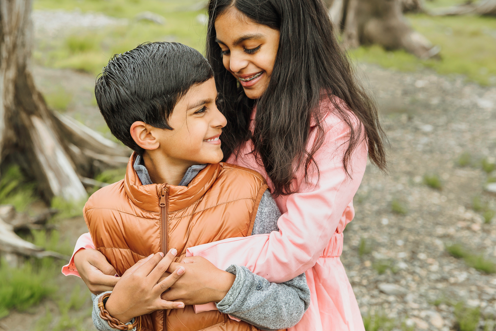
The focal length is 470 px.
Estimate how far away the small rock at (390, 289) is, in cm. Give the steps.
Edges: (378, 287), (407, 290)
Real size ≈ 18.0 cm
Size in the image = sqrt((407 - 378)^2 + (290 - 287)^2) = 29 px
Depth = focal length * real size / size in the image = 470 * 18.0 / 29 = 291.7 cm
